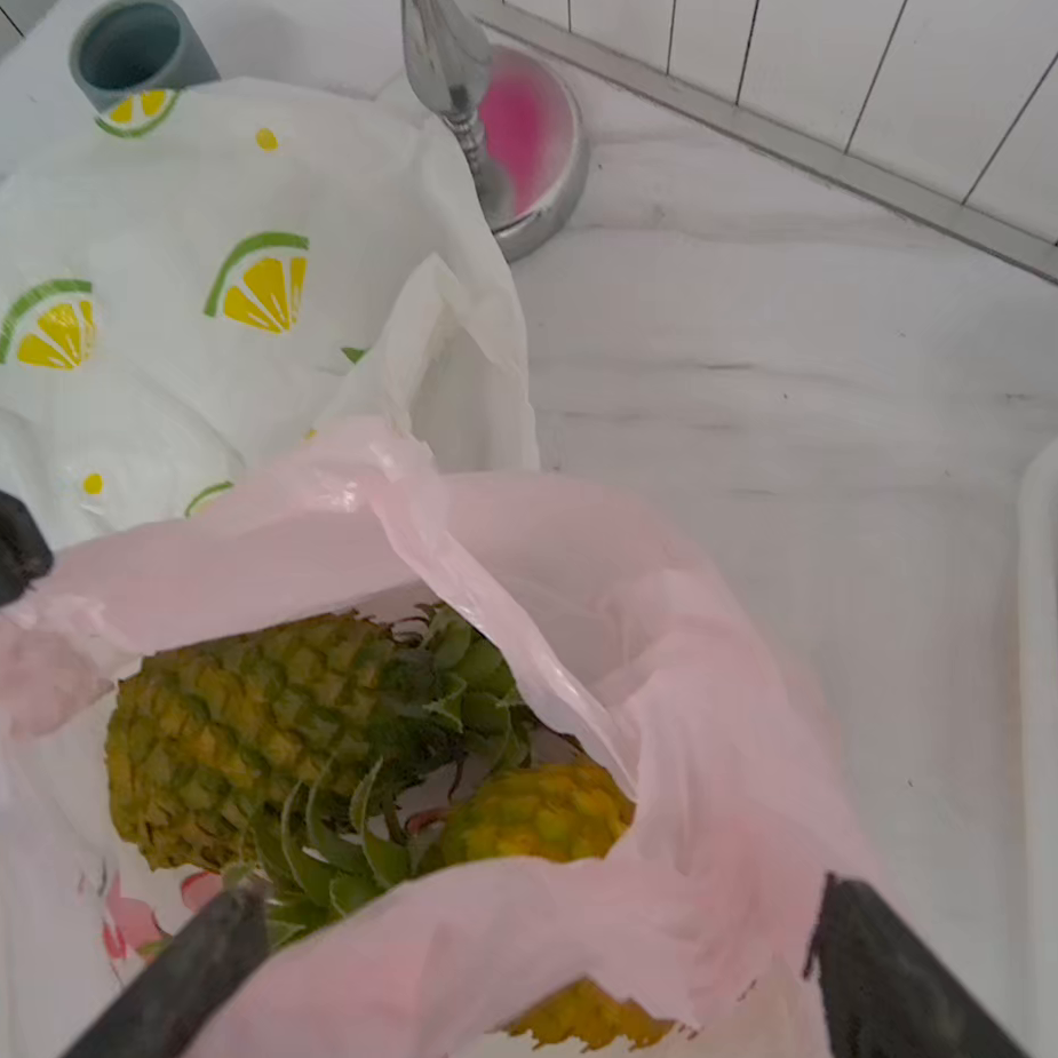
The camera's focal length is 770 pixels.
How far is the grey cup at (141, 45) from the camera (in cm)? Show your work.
Actual size ≈ 8.2 cm
Edges: (69, 64), (196, 31)
Apparent size = sqrt((196 - 69)^2 + (64 - 31)^2) = 131 px
Depth = focal length * actual size / apparent size = 770 * 8.2 / 131 = 48.2 cm
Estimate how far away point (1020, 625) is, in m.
0.307
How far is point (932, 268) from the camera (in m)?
0.465
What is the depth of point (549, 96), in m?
0.500
